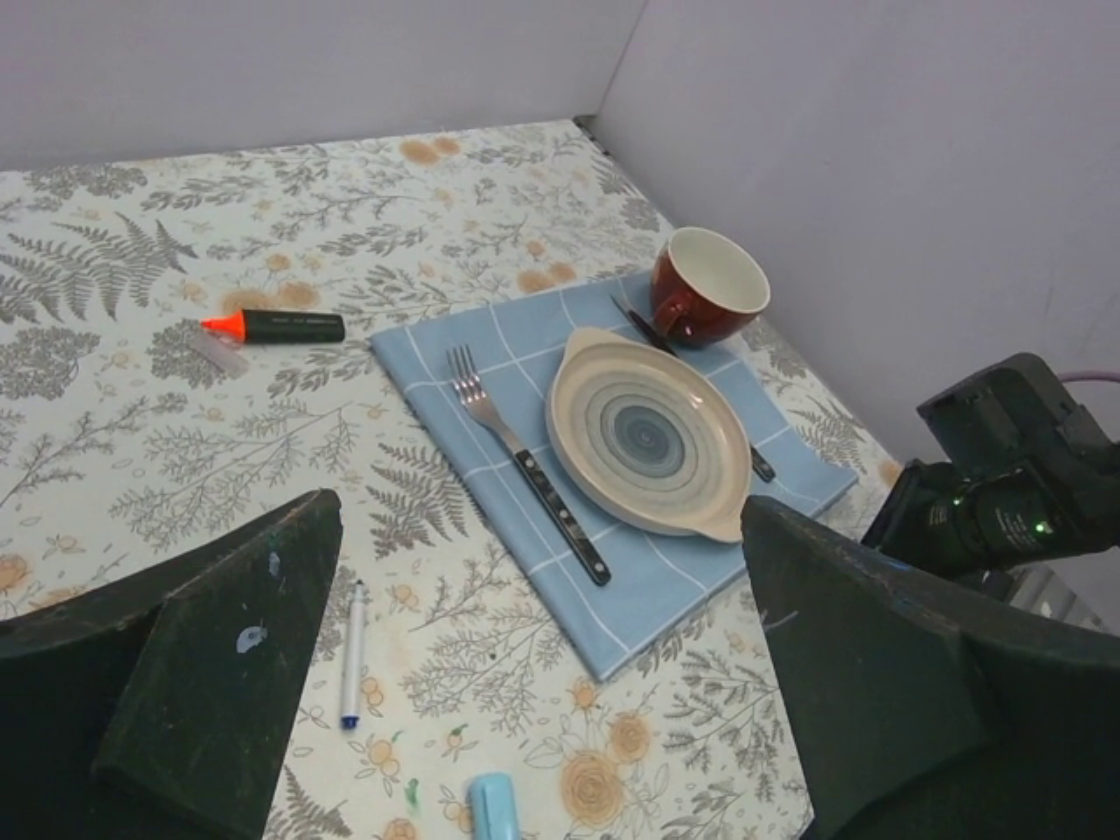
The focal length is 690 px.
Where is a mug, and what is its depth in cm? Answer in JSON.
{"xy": [709, 266], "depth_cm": 67.6}
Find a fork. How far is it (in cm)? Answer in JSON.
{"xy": [476, 401], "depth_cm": 54.0}
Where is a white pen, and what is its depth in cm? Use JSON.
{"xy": [352, 672], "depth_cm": 39.1}
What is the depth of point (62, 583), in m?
0.367
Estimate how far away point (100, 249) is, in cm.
50.0
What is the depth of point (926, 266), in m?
0.671
